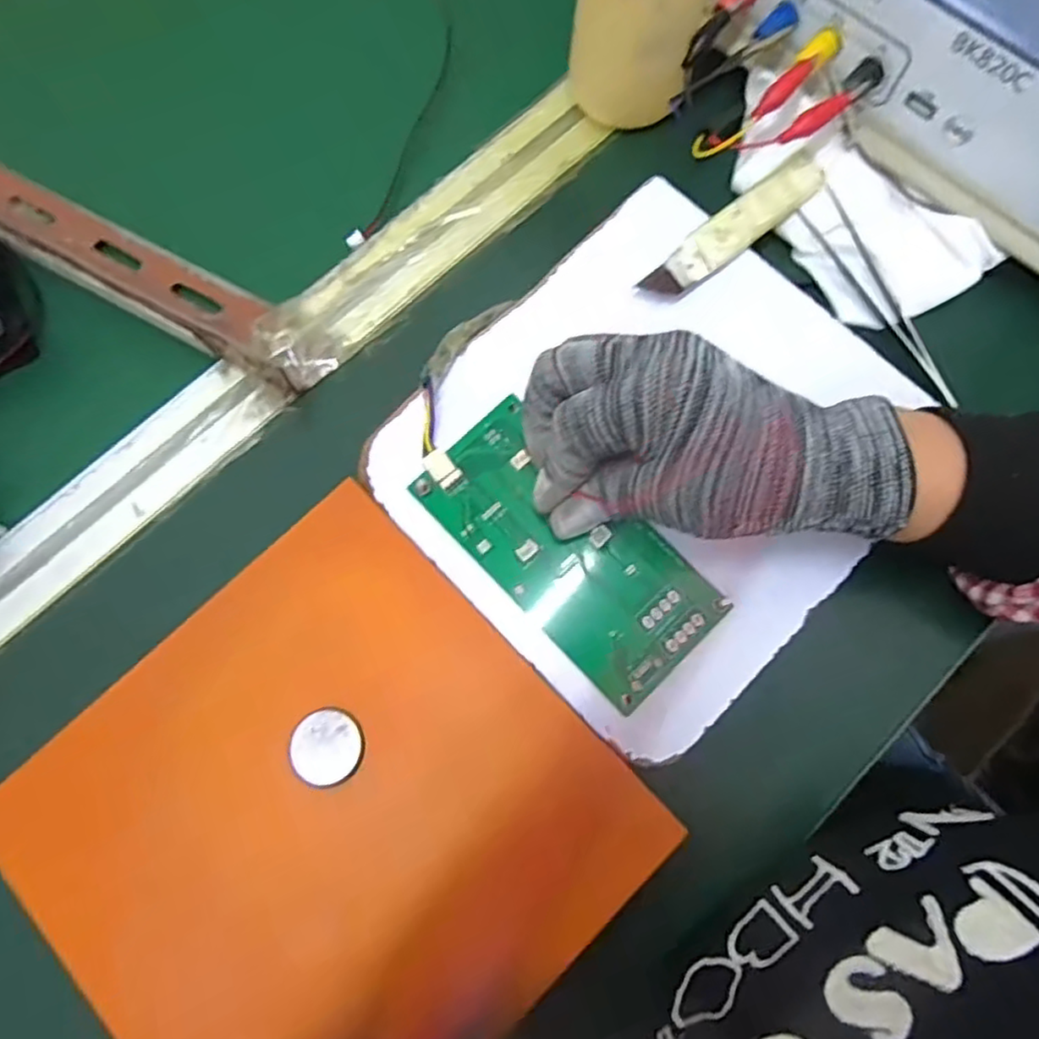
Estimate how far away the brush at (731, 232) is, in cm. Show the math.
Edges: (652, 292), (818, 165)
Physical span parallel to the image plane ≈ 10.0 cm
Span in the image = √((818 - 652)² + (292 - 165)²) = 209 px
Focal length ≈ 680 px
Distance from the camera = focal length × physical span / span in the image = 680 × 10.0 / 209 = 32.5 cm
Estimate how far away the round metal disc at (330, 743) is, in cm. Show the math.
Edges: (327, 707), (327, 789)
Physical span parallel to the image plane ≈ 3.3 cm
Span in the image = 789 - 707 = 82 px
Distance from the camera = focal length × physical span / span in the image = 680 × 3.3 / 82 = 27.4 cm
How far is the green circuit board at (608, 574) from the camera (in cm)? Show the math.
Edges: (455, 441), (678, 664)
Physical span parallel to the image plane ≈ 13.5 cm
Span in the image = √((678 - 455)² + (664 - 441)²) = 315 px
Distance from the camera = focal length × physical span / span in the image = 680 × 13.5 / 315 = 29.1 cm
